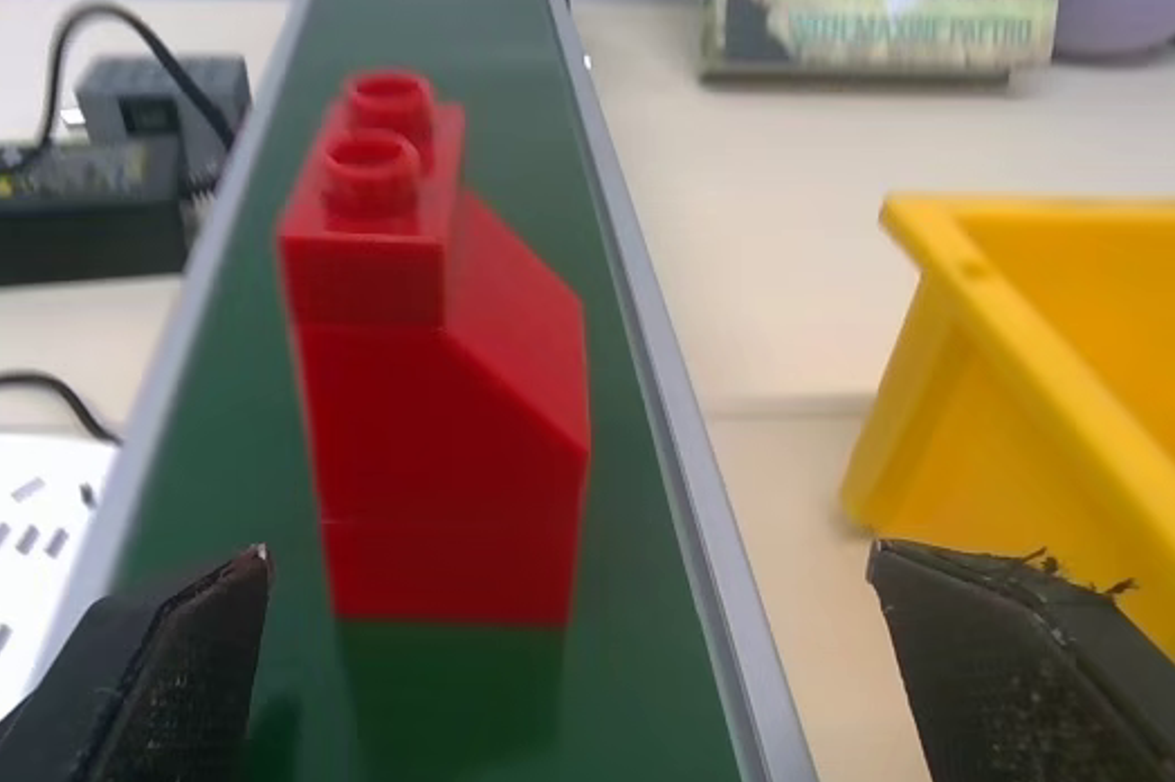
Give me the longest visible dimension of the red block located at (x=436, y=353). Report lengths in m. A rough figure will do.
close to 0.07 m

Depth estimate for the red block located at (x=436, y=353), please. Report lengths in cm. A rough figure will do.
Its depth is about 9 cm.

